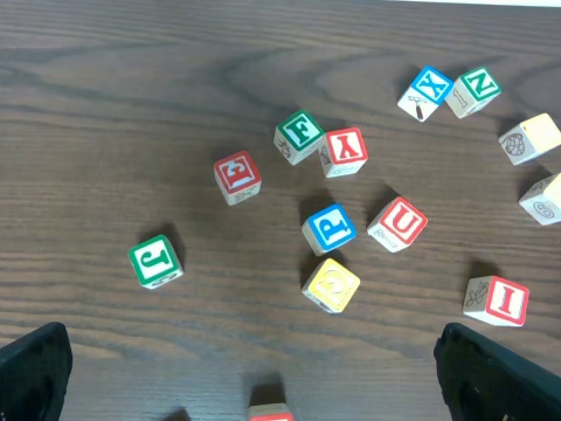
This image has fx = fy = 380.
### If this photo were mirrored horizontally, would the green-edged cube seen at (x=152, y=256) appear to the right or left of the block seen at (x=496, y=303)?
right

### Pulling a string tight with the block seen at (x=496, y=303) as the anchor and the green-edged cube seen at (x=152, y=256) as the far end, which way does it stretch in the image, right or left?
left

